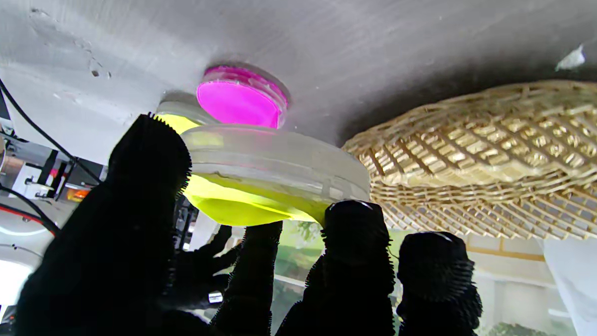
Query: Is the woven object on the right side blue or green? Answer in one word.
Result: Tan
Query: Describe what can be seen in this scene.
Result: Black robotic fingers reach toward round, clear-rimmed containers with yellow and pink contents, set against a grey surface. A woven basket sits to the right, and there are cables and blurry equipment on the left. The view appears to be upside down, with the grey surface at the top of the picture.
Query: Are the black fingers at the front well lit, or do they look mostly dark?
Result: They look mostly dark, with little surface detail visible.
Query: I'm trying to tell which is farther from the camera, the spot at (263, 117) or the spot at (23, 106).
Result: the spot at (23, 106)
